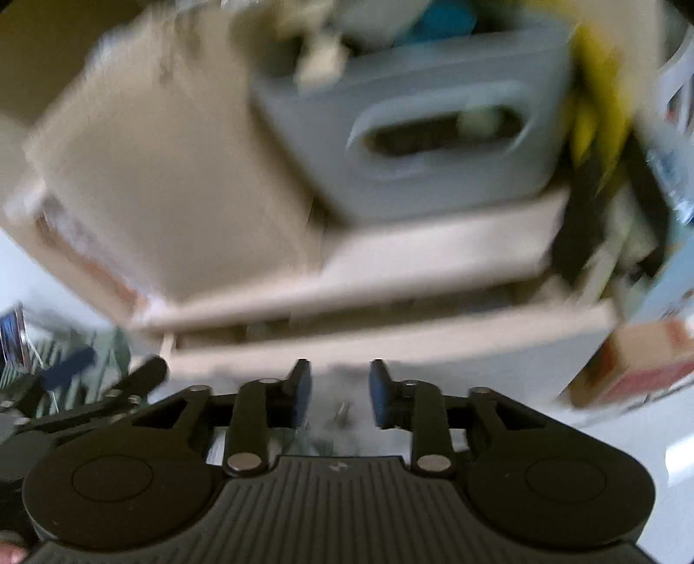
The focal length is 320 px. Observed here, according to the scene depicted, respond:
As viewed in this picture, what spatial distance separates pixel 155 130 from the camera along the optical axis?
105 mm

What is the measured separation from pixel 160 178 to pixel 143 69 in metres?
0.051

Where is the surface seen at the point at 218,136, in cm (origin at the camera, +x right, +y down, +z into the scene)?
(-4.8, -6.2, 11.3)

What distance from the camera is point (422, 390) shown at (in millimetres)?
88

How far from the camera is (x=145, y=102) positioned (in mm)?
96

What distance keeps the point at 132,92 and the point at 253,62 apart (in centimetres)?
5.6

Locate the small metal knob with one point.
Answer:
[342,410]

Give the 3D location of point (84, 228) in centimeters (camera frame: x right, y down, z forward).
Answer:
(-14.2, -3.5, 13.7)

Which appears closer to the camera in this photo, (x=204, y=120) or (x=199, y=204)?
(x=204, y=120)

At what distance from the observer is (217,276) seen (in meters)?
0.178

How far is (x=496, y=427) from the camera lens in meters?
0.065

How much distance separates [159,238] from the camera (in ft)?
0.489

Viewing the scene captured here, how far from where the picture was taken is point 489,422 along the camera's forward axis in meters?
0.068

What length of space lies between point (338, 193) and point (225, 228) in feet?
0.191

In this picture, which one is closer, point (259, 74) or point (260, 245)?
point (259, 74)

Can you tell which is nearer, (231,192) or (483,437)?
(483,437)

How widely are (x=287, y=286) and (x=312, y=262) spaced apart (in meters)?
0.022

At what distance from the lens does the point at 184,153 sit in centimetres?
11.6
